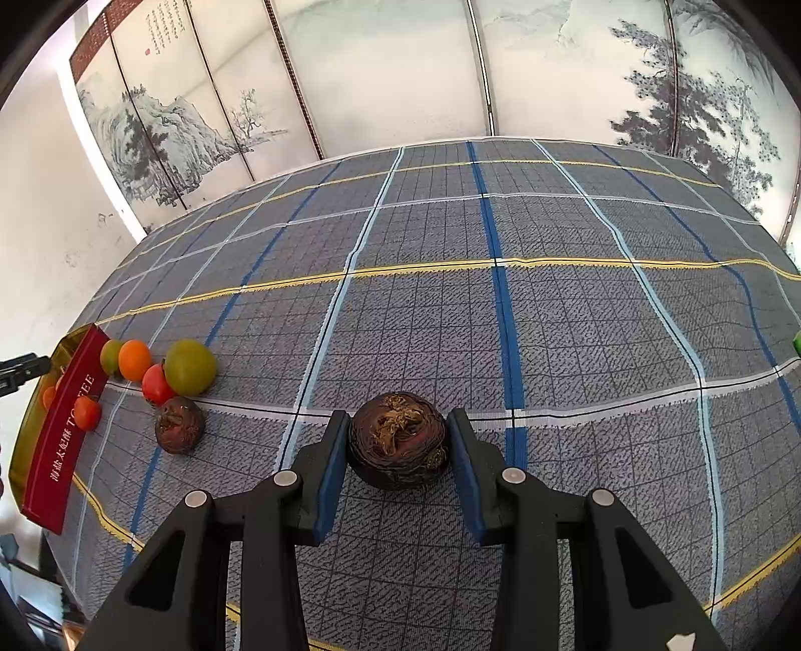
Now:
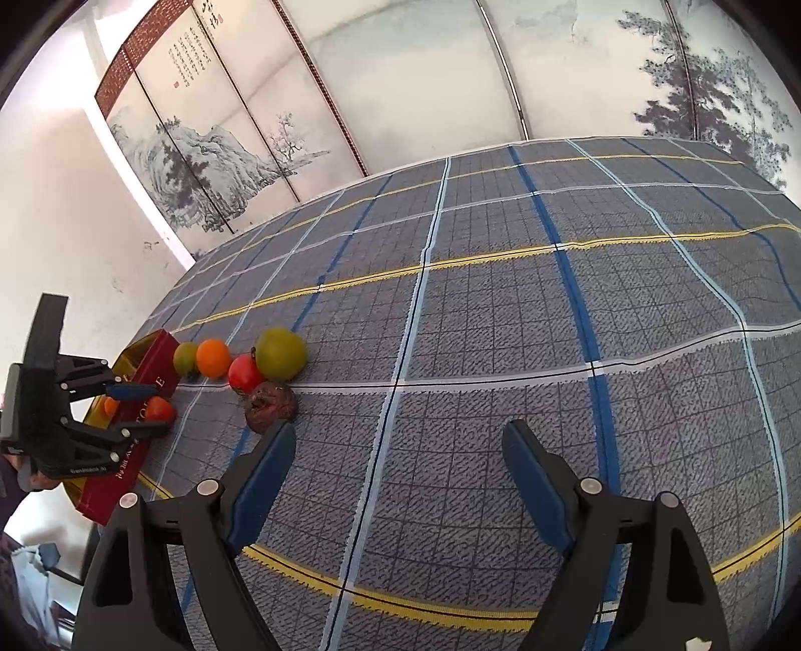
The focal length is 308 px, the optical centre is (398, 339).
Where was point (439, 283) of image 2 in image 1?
[359, 294]
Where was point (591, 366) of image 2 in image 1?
[512, 415]
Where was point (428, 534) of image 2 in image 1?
[320, 577]
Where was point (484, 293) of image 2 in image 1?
[405, 311]
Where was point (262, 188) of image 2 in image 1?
[217, 163]
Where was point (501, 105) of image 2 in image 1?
[471, 97]
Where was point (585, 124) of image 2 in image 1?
[556, 126]
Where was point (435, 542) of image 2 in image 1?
[326, 587]
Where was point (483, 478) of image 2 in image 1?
[375, 528]
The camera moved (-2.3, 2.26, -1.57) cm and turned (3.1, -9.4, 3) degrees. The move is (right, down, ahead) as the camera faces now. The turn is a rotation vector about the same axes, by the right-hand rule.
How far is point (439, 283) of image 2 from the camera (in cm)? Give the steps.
Same point in image 1: (359, 294)
Lens distortion: small
Corrected for the turn = (359, 294) rotated by (-3.1, 9.4, -3) degrees = (408, 312)
Parallax in x = 408 − 439 = -31 px
Pixels from centre = 408 − 398 = 10 px
Depth = (focal length × move right − pixels from centre × move ahead) ÷ parallax = (308 × (-2.3) − 10 × (-1.57)) ÷ (-31) = (-708.4 − (-15.7)) ÷ (-31) = -692.7 ÷ (-31) = 22.3 cm
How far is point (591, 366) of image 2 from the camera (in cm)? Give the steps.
Same point in image 1: (512, 415)
Lens distortion: too large to triangulate
Depth by eye ≈ 12.7 cm
